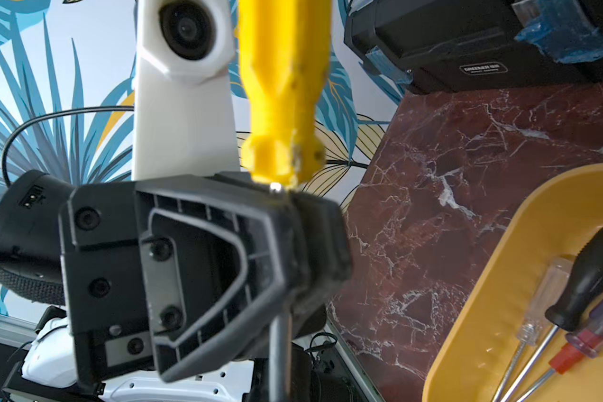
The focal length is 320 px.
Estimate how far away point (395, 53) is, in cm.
43.9
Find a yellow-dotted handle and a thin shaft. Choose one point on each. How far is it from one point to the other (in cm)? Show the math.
Yellow-dotted handle: at (269, 50), depth: about 6.2 cm
Thin shaft: at (518, 352), depth: about 28.3 cm
Difference across the image: about 25.1 cm
Depth difference = 28.3 - 6.2 = 22.1 cm
Distance = sqrt(difference across the image^2 + depth difference^2) = sqrt(25.1^2 + 22.1^2) = 33.4 cm
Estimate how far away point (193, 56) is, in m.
0.127
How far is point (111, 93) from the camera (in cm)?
54.5
